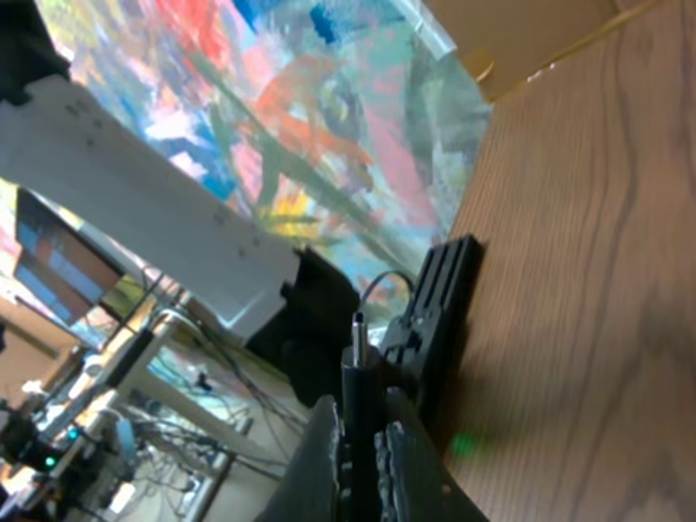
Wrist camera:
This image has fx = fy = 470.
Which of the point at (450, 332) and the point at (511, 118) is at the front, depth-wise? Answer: The point at (450, 332).
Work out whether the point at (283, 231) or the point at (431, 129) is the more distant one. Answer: The point at (283, 231).
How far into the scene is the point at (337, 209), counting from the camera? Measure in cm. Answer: 114.8 centimetres.
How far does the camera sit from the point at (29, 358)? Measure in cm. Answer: 359.7 centimetres.
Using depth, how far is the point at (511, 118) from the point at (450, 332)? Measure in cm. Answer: 38.3 centimetres.
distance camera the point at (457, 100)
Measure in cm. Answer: 81.8 centimetres.
